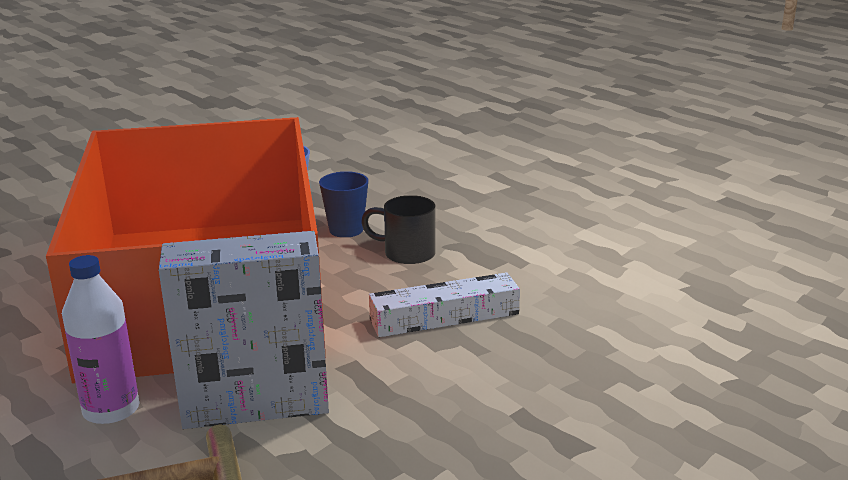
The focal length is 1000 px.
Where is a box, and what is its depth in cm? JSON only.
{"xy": [443, 304], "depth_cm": 126.5}
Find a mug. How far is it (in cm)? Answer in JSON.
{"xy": [406, 231], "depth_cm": 141.1}
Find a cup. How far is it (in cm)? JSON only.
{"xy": [344, 202], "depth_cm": 147.7}
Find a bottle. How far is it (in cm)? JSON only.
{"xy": [99, 345], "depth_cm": 106.3}
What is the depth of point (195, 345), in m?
1.051
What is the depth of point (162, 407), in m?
1.132
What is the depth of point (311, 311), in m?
1.056
